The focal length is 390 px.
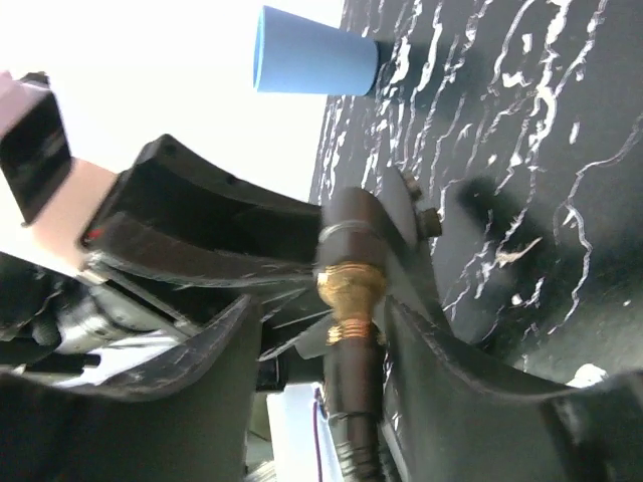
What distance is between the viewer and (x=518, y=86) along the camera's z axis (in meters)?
0.23

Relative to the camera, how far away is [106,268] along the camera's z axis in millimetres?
150

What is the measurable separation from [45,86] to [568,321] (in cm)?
25.2

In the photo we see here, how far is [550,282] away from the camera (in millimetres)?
206

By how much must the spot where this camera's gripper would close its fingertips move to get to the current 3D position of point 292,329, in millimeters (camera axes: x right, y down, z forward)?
(-15, 23, 50)

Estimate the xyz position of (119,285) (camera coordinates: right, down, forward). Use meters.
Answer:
(-0.087, 0.017, 0.165)

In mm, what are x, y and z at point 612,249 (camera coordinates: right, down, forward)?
(129, 2, 175)

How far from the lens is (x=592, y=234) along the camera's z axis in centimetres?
18.4

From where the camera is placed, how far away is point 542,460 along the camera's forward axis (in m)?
0.04

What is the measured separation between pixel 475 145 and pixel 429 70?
0.10 m

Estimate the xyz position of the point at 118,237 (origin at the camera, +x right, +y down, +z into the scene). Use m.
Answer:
(-0.080, -0.003, 0.150)

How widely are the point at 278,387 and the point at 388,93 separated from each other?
1.189 ft

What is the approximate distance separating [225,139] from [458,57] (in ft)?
1.46

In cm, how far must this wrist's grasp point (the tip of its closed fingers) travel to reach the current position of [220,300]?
6.1

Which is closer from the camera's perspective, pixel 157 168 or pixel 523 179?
pixel 157 168

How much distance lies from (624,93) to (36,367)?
1.132ft

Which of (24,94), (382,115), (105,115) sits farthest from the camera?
(105,115)

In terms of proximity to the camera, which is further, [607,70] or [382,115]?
[382,115]

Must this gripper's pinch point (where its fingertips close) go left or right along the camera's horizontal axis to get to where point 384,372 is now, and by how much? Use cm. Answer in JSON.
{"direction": "right", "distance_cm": 2.2}

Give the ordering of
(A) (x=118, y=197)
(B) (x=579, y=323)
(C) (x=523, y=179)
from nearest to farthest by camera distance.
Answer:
(A) (x=118, y=197), (B) (x=579, y=323), (C) (x=523, y=179)

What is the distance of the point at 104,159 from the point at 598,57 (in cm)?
64.6

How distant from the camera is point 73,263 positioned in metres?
0.15

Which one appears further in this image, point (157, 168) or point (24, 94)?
point (157, 168)

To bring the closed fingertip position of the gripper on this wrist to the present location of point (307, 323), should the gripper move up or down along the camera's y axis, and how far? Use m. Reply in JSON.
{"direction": "down", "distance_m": 0.020}

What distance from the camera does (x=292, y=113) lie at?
64.3 centimetres

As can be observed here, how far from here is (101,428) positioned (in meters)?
0.05

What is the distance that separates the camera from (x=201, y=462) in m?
0.07
